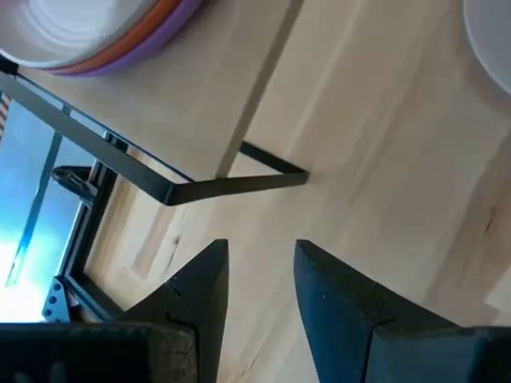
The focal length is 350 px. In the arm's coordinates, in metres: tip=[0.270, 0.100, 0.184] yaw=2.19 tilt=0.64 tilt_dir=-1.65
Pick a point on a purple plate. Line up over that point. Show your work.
Purple plate: at (150, 46)
Spot straight below the gripper: (369, 229)
Error right in the picture ≈ -0.073 m
Error up in the picture ≈ 0.096 m
Picture right, in the arm's axes = (cos(yaw), sin(yaw)) = (cos(2.19), sin(2.19)) = (-0.580, 0.814)
Picture up, in the arm's axes = (-sin(yaw), cos(yaw)) = (-0.814, -0.580)
Move = error right × picture right + error up × picture up = -0.073 × (-0.580, 0.814) + 0.096 × (-0.814, -0.580) = (-0.036, -0.115) m
Target = tip + move = (0.270, 0.100) + (-0.036, -0.115) = (0.234, -0.015) m
Length of the move = √((-0.036)² + (-0.115)²) = 0.121 m
Already lined up (within 0.02 m)? 0.121 ≥ 0.02, so no
